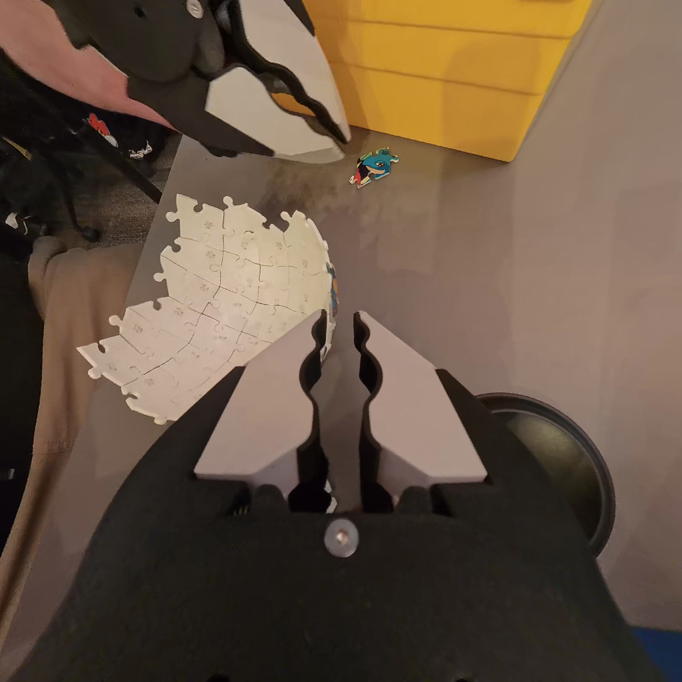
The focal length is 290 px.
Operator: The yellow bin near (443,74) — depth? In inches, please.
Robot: Roughly 7.0 inches.
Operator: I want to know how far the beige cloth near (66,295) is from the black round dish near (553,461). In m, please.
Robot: Roughly 0.411 metres.
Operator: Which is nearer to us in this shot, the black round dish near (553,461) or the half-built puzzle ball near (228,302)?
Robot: The black round dish.
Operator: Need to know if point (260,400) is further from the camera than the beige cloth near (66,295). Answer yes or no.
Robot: No.
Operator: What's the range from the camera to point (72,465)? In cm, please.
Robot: Roughly 22.3 centimetres.
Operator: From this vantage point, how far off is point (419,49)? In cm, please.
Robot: Roughly 17.2 centimetres.
